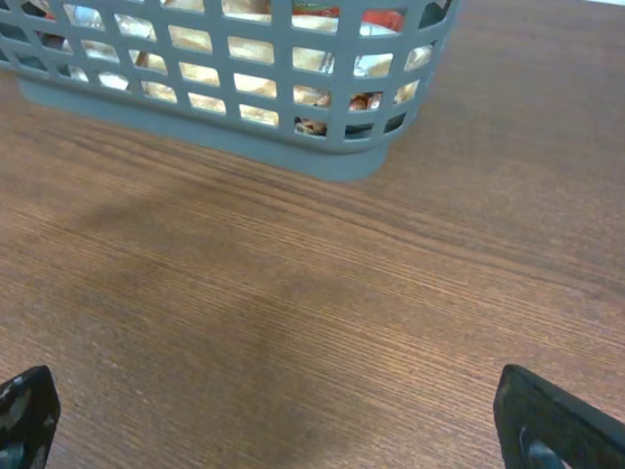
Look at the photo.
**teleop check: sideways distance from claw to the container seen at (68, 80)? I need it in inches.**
Left 6.3 inches

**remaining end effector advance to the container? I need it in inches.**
10.3 inches

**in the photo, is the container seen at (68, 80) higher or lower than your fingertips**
Higher

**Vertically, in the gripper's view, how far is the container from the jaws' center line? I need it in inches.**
Up 1.8 inches

